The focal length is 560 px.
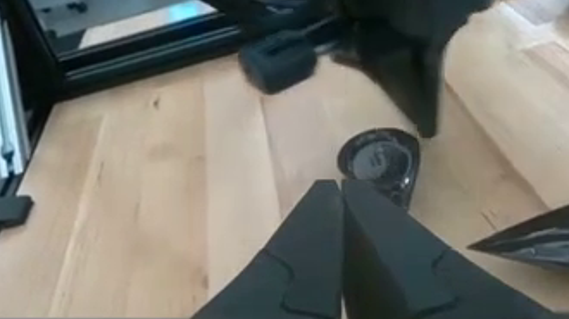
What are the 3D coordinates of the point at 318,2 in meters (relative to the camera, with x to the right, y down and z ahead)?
(0.019, -0.090, 0.313)

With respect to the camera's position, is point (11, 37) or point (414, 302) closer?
point (414, 302)

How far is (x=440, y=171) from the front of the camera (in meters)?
0.334

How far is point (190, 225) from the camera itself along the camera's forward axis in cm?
35.2

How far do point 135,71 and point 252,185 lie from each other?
0.743 feet

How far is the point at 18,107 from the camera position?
464mm

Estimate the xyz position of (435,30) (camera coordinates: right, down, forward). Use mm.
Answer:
(71, -61, 259)

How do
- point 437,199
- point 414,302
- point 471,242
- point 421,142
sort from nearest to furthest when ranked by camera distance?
point 414,302
point 471,242
point 437,199
point 421,142

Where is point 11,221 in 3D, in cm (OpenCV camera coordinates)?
(-18.8, 4.2, 39.0)

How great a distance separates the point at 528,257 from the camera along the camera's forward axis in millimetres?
255

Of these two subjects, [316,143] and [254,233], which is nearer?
[254,233]

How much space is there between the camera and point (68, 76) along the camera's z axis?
1.758 ft

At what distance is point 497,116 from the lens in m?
0.362

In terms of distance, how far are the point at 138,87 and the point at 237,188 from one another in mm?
207

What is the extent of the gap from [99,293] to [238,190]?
0.336 feet

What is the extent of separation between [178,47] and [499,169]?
331mm

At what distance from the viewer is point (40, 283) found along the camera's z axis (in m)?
0.342

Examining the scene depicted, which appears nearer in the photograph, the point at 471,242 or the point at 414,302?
the point at 414,302

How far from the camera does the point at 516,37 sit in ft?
1.417

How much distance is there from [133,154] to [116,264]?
11.5 cm

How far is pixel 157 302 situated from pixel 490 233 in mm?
178

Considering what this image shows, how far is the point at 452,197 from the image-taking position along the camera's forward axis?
12.44 inches

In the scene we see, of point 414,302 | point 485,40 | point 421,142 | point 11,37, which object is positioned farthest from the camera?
point 11,37
